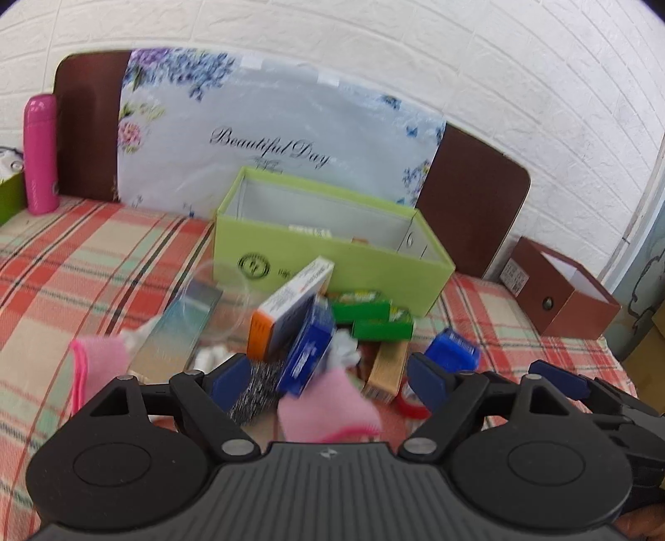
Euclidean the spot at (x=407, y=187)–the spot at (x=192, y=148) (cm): 33.1
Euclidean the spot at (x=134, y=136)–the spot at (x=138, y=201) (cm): 11.1
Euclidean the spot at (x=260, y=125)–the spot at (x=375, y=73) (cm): 18.2
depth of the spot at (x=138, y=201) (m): 0.427
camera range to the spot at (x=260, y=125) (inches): 15.0
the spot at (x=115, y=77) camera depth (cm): 29.9
